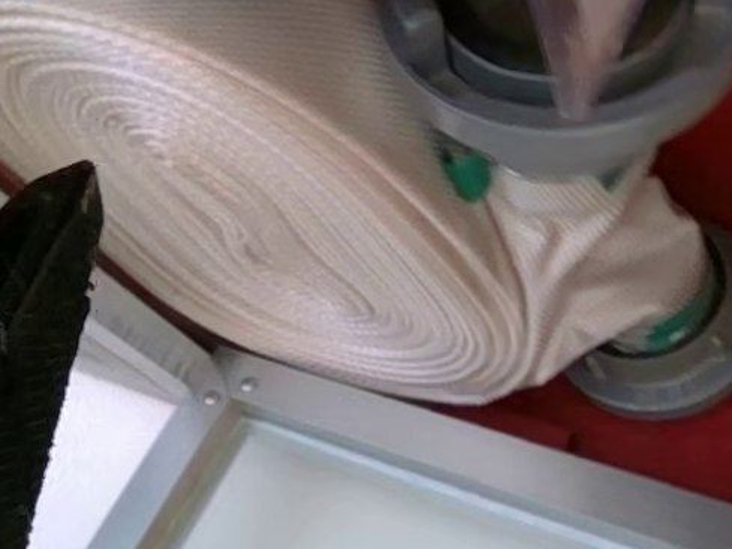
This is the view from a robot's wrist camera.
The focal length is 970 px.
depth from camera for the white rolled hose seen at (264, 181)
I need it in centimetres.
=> 33.0 centimetres
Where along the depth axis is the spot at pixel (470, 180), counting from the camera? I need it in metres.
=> 0.317 metres
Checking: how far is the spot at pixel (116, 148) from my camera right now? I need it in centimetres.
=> 34.0 centimetres
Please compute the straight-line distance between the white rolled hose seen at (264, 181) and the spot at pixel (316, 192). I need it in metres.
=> 0.021 metres
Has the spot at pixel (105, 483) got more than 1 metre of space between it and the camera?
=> nope
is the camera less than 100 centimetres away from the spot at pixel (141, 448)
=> yep
